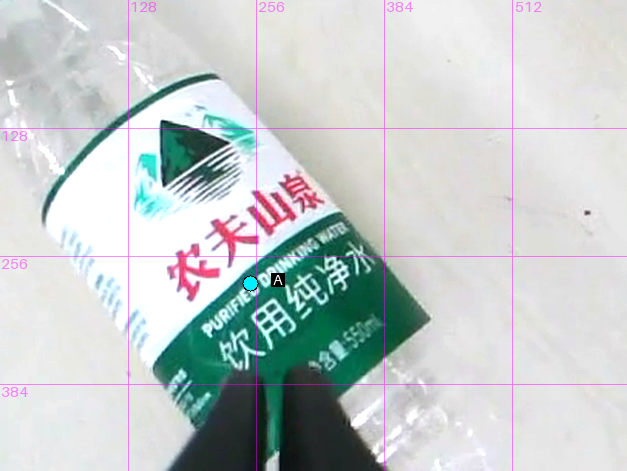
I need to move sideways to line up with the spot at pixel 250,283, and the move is 0.5 cm left.
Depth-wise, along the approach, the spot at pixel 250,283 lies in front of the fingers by 6.6 cm.
